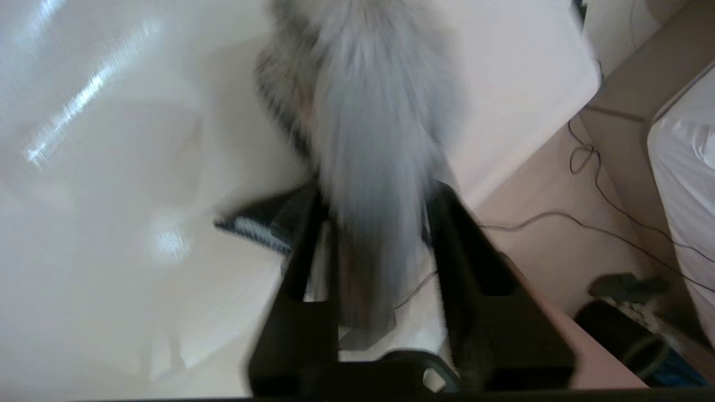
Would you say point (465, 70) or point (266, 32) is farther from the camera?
point (465, 70)
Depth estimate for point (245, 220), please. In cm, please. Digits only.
18.5
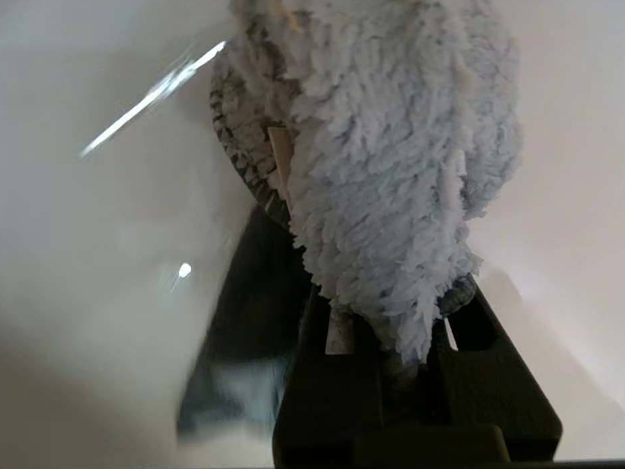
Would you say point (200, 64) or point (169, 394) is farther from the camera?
point (169, 394)
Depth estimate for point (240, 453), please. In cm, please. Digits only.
16.6
